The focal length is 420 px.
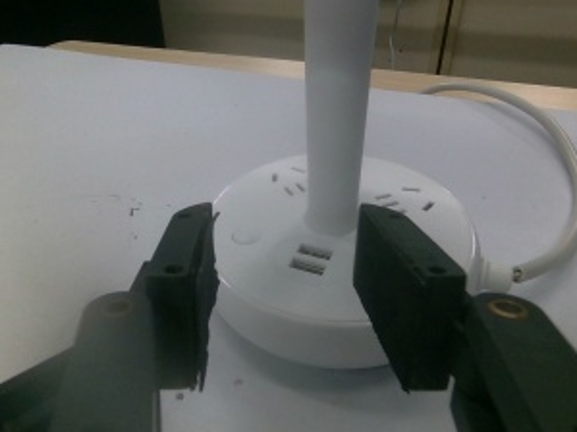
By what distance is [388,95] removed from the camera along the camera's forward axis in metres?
0.366

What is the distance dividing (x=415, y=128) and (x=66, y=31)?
1039 millimetres

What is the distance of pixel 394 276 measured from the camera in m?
0.083

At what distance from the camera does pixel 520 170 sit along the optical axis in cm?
27.0

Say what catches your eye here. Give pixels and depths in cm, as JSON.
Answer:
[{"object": "stem", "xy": [336, 97], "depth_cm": 14.4}]

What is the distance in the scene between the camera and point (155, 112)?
35.4cm

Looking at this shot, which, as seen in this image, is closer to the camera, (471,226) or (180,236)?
(180,236)

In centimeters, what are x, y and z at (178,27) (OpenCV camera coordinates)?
(-41.4, -71.0, 153.6)

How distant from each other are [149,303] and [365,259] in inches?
1.90

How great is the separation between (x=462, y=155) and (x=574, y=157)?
0.197 feet

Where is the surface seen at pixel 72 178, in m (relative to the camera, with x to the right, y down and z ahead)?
(-0.148, -0.026, 0.274)

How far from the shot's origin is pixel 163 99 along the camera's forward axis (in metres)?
0.377

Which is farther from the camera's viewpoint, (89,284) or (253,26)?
(253,26)

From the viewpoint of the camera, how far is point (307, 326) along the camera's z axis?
5.68 inches

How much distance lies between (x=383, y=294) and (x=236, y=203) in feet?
0.391

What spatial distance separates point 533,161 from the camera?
0.277 metres

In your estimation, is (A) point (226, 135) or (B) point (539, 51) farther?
(B) point (539, 51)

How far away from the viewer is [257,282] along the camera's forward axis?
157 millimetres
